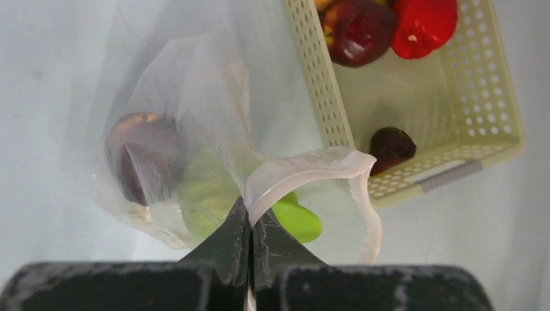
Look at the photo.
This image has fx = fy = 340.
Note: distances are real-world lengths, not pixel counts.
<question>dist the spot at <497, 294> to the spot at <405, 17>?</question>
<answer>407 millimeters</answer>
<question>Hey, which is nearer the camera, the spot at <264, 78> or the spot at <60, 140>?</question>
<answer>The spot at <60, 140></answer>
<question>Judging from the image, how far is the spot at <510, 247> from the spot at <417, 96>?</question>
<answer>265 millimeters</answer>
<question>Need to know the nearer one: the spot at <497, 294> or the spot at <162, 61>.</question>
<answer>The spot at <162, 61></answer>
<question>The spot at <417, 96> — depth?</question>
<answer>450 millimeters</answer>
